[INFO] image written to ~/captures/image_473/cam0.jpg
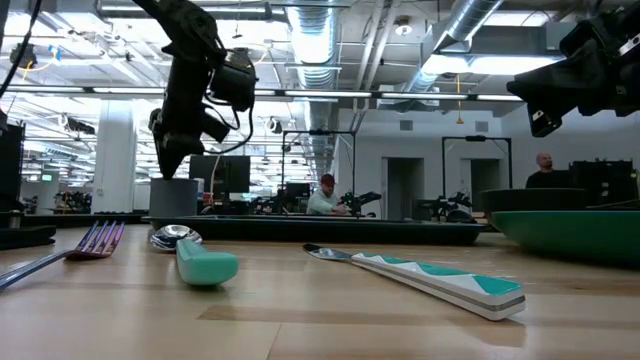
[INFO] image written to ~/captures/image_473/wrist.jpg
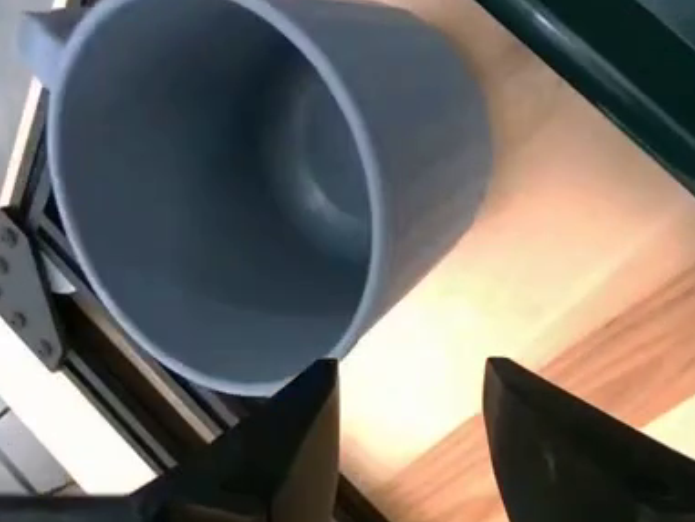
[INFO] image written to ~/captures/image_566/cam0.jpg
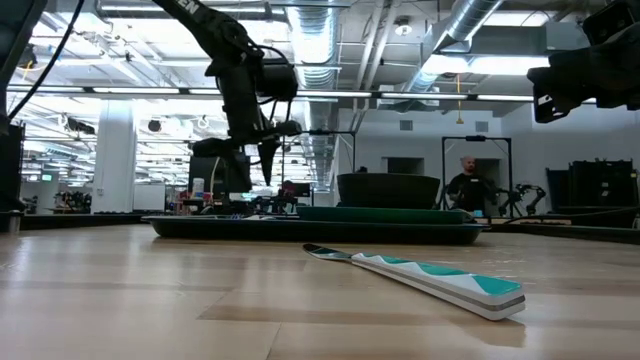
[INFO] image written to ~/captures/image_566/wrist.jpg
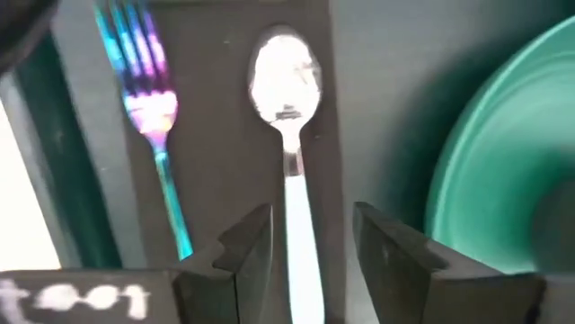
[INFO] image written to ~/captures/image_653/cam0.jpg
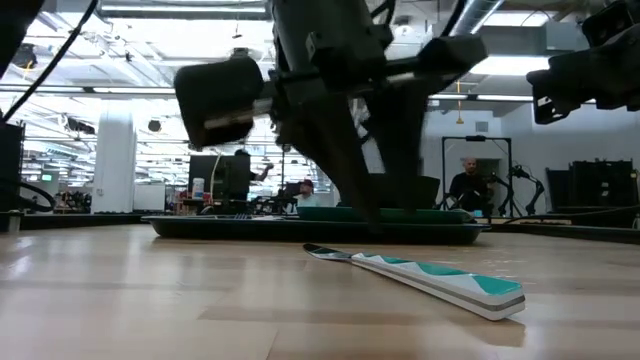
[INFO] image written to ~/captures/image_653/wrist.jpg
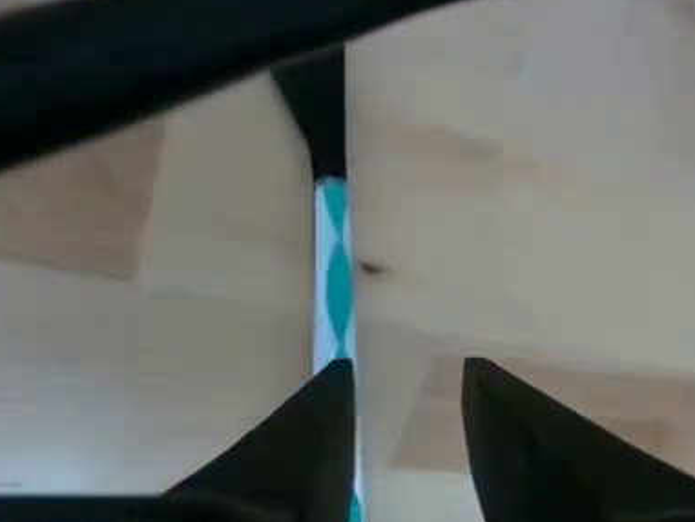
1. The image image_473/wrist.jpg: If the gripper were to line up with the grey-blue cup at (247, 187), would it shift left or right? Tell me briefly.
Left, as far as I can tell.
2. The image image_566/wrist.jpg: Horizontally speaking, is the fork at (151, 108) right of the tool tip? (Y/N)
N.
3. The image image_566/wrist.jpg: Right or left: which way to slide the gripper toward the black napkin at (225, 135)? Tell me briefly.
Left, I think.
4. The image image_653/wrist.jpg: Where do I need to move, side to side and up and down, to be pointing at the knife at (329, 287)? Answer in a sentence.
Move 1.7cm left and 1.1cm up to align with the knife at (329, 287).
